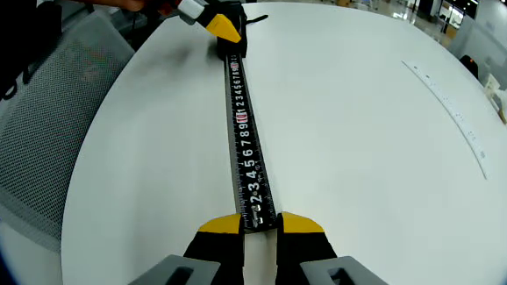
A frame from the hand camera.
Q: What's the tape measure at (x=256, y=210)'s width? I need it in mm. Tell me briefly.
A: Probably around 24 millimetres.
